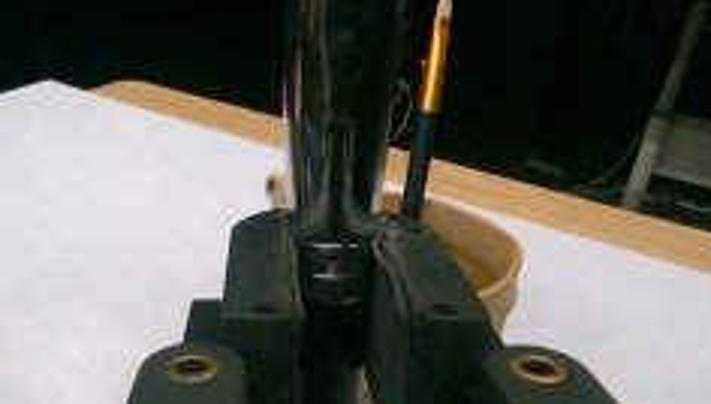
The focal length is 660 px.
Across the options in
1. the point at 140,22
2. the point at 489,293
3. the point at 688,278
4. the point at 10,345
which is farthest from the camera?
the point at 140,22

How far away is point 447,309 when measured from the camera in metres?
0.08

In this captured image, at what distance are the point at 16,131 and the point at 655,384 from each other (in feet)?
1.53

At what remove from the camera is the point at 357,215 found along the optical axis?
0.298 feet

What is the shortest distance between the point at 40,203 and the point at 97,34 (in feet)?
4.02

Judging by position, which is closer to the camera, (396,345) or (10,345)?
(396,345)

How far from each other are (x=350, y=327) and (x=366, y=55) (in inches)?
1.48

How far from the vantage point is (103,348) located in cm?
28.1

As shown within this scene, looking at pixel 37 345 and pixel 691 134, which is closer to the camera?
pixel 37 345

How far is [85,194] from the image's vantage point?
0.41 m

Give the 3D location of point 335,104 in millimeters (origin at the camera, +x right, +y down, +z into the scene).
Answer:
(-3, -13, 86)

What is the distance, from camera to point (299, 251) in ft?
0.30

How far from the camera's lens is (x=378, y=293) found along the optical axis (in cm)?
9.1

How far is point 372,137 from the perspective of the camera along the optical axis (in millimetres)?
89

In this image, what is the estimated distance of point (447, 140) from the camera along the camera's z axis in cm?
195.8

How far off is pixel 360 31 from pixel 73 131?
477 millimetres

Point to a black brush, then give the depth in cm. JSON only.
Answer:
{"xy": [338, 104], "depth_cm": 8.6}

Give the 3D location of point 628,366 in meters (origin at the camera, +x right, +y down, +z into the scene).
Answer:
(0.119, 0.073, 0.300)
